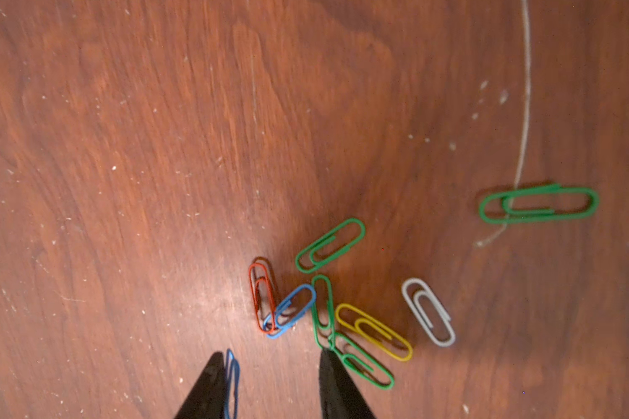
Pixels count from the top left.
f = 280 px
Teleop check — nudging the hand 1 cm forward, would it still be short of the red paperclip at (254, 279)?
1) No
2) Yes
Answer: 2
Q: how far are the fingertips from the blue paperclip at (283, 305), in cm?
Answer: 2.1 cm.
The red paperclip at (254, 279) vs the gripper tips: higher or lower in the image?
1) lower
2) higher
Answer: 2
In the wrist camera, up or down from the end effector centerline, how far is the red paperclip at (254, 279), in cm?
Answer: 1.4 cm up.
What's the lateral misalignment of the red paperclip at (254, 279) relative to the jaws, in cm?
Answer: 0.9 cm left.
